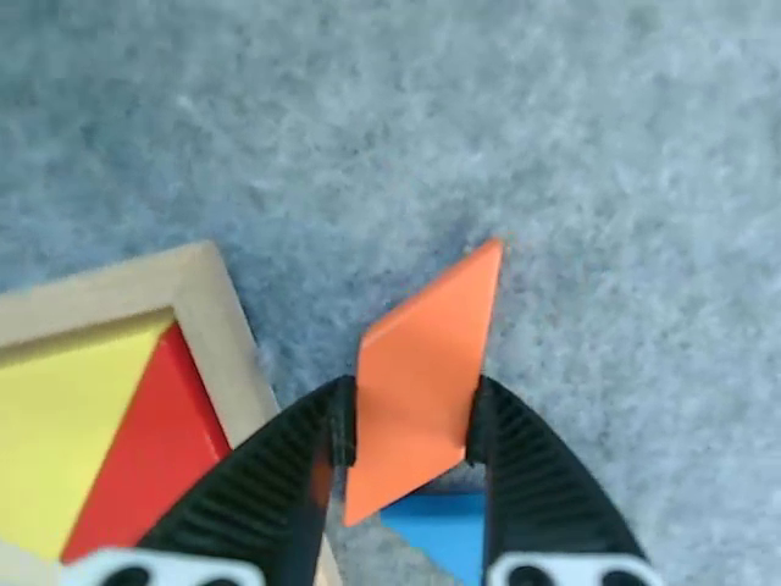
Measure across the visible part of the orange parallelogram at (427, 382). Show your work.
Actual span ≈ 2.4 cm
Endpoints: (358, 370), (474, 391)
Apparent span = √((474 - 358)² + (391 - 370)²) = 118 px
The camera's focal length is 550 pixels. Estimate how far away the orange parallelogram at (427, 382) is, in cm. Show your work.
Depth = focal length · actual span / apparent span = 550 · 2.4 / 118 = 11.2 cm
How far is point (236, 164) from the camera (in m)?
0.108
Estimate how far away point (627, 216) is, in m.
0.107
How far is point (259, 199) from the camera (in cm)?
11.0
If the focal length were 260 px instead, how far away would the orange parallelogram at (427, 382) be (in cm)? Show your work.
Depth = focal length · actual span / apparent span = 260 · 2.4 / 118 = 5.3 cm
